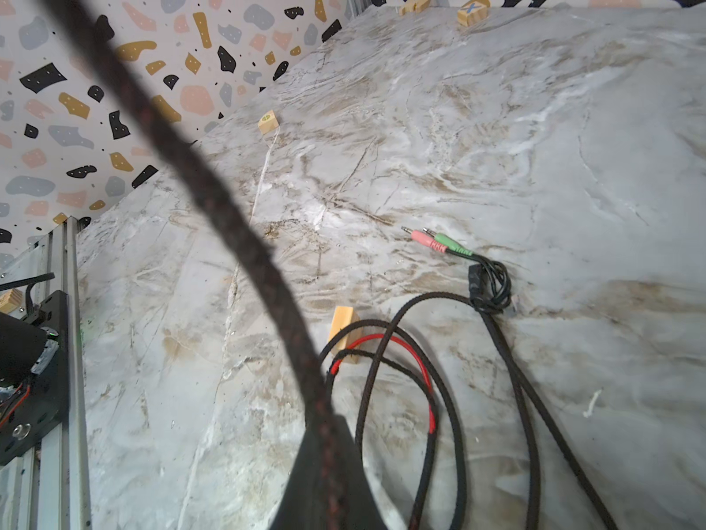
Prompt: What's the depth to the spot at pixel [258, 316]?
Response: I'd estimate 27.1 cm.

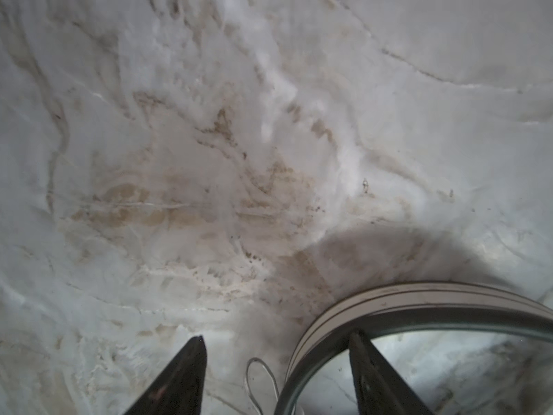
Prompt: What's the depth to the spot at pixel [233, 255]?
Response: I'd estimate 12.5 cm.

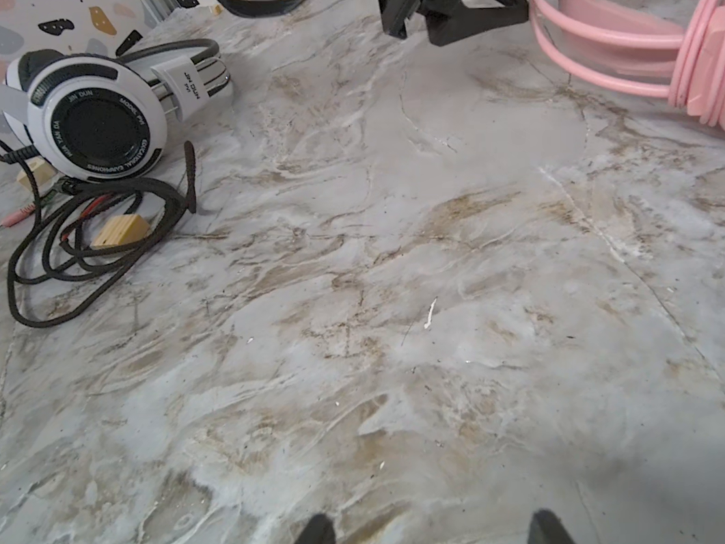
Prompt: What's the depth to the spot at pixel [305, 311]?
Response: I'd estimate 28.3 cm.

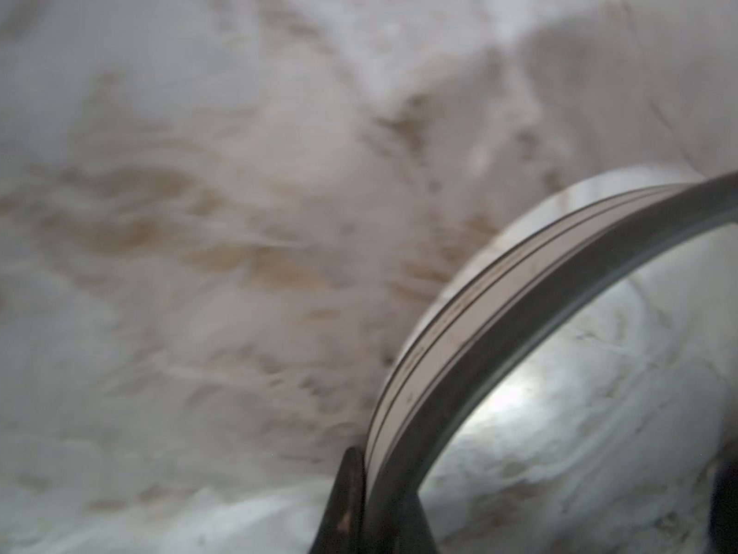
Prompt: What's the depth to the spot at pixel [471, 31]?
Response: I'd estimate 7.9 cm.

